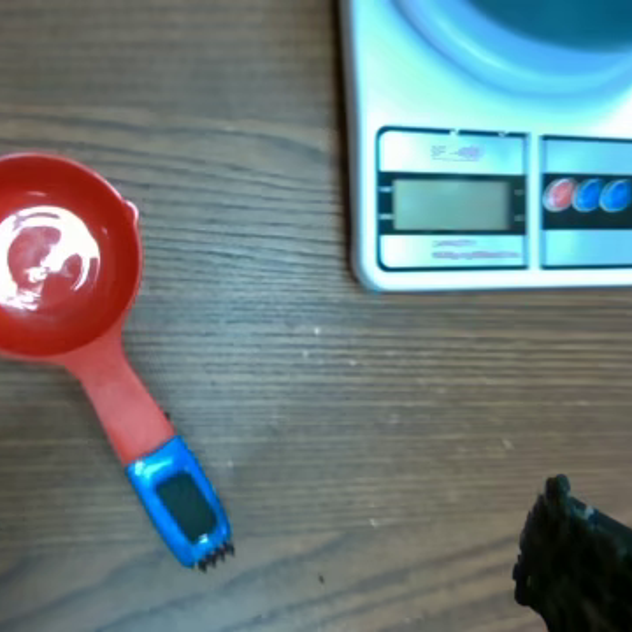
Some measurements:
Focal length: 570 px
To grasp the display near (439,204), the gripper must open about 0.8 inches.
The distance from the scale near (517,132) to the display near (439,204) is 1.8 inches.
